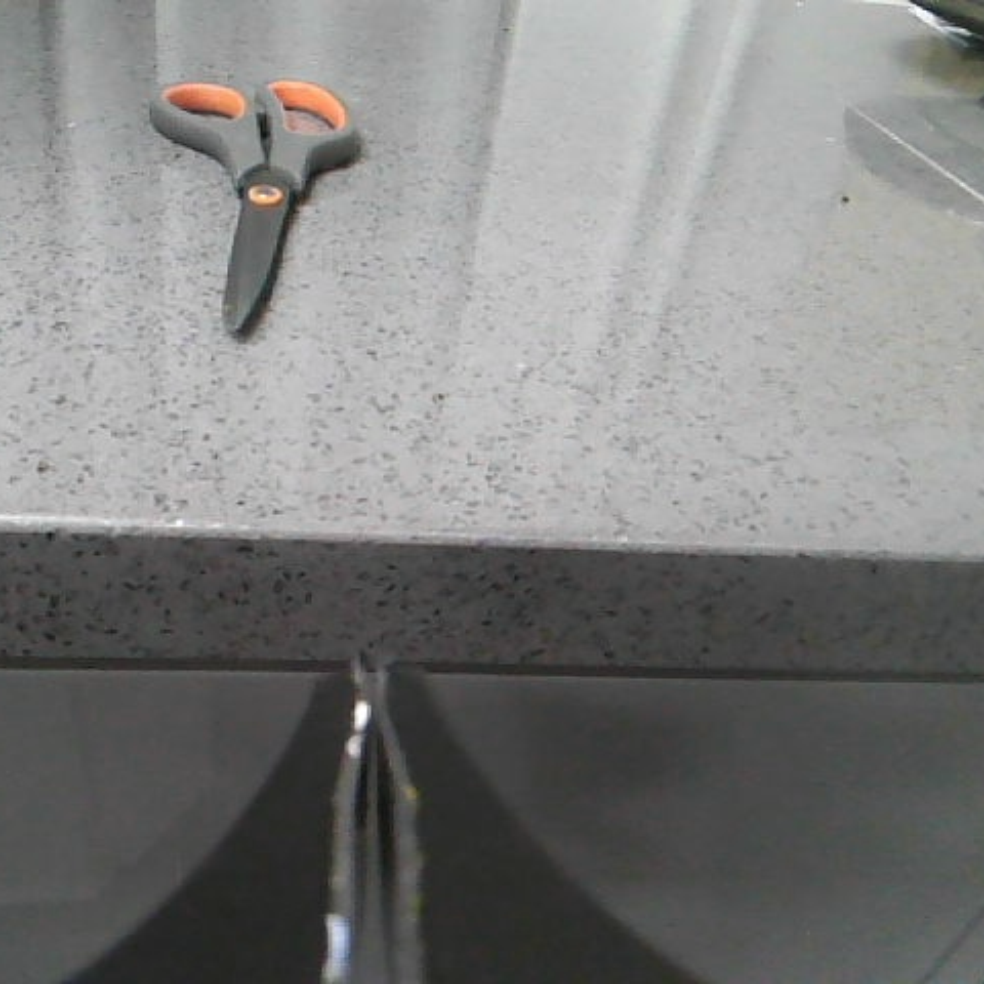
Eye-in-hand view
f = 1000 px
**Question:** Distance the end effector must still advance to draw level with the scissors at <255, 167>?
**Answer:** approximately 26.3 centimeters

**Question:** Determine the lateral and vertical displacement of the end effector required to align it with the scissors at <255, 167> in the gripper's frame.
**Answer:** 3.8 centimeters to the left / 4.7 centimeters up

